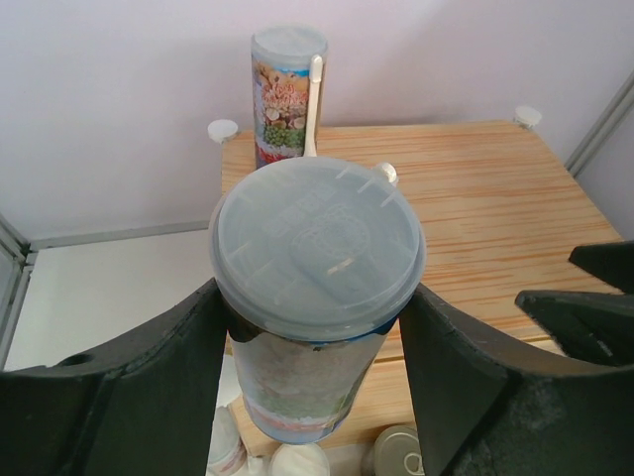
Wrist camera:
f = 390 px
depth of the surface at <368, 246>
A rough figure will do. About 11 centimeters
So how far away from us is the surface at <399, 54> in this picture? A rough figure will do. About 59 centimeters
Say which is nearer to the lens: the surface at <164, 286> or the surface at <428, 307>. The surface at <428, 307>
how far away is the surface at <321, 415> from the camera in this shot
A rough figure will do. About 16 centimeters
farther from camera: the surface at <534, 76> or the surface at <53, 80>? The surface at <534, 76>
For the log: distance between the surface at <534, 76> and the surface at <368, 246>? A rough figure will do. About 73 centimeters
